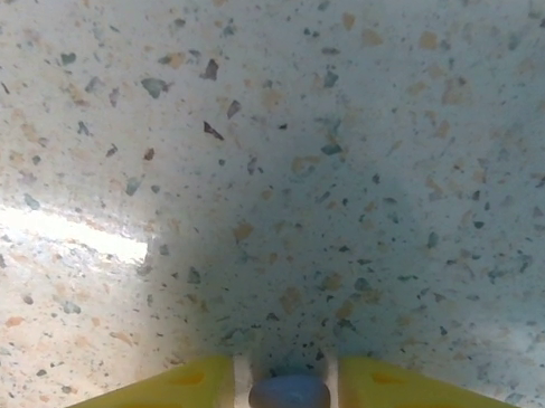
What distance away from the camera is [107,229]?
0.083 m

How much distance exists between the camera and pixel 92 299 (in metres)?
0.088

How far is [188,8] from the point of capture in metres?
0.070

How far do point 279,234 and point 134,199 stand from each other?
27mm

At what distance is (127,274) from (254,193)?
1.19 inches

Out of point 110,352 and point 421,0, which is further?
point 110,352

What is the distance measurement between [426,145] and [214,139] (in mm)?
37

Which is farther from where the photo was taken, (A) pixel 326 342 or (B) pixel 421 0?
(A) pixel 326 342

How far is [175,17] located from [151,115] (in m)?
0.016

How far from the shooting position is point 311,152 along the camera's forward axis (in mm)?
77

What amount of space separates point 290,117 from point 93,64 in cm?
3.4

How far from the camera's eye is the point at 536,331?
0.088m

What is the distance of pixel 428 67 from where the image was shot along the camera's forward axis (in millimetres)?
72

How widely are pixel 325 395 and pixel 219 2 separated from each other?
75 mm

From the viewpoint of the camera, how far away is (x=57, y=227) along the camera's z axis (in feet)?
0.272

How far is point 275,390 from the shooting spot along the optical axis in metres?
0.086

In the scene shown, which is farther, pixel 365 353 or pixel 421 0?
pixel 365 353

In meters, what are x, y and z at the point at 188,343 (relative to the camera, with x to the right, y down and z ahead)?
(-0.017, 0.029, 0.091)

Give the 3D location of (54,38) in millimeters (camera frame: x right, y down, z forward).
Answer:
(-36, -27, 72)

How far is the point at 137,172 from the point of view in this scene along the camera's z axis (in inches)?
3.11

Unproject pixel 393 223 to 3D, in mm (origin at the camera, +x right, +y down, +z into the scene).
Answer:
(22, 4, 81)
